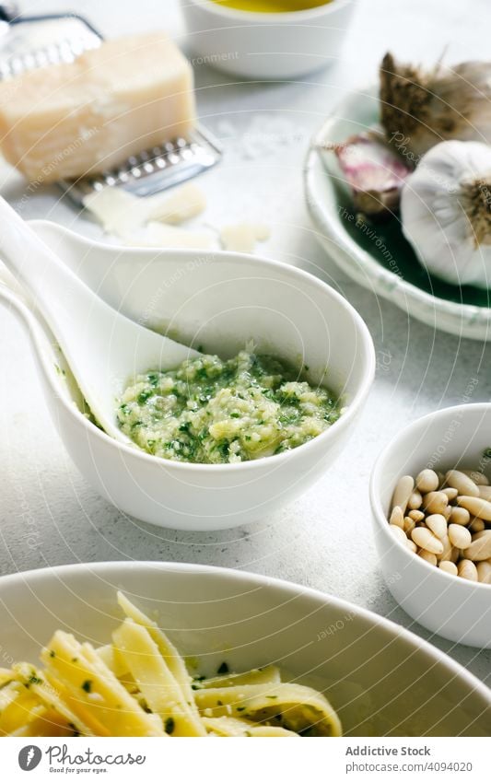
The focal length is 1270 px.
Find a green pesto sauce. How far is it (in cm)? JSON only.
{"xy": [224, 409], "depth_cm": 33.6}
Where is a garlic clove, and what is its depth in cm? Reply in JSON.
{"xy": [371, 172], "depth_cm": 41.4}
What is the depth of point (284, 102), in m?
0.49
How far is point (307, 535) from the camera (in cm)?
34.9
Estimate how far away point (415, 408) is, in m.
0.38
